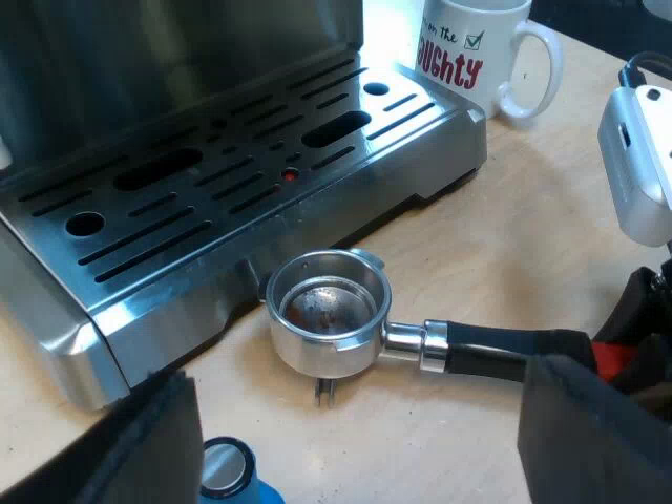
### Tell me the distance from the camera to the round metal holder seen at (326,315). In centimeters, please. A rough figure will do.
31

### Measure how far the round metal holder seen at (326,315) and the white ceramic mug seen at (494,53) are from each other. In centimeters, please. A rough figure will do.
29

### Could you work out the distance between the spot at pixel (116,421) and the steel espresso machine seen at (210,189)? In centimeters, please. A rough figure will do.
28

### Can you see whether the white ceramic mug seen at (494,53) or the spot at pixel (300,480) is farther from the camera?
white ceramic mug seen at (494,53)

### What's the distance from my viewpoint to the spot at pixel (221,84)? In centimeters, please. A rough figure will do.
43

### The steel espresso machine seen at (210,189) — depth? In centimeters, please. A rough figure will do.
36

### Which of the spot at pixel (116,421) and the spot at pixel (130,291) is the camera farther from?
spot at pixel (130,291)

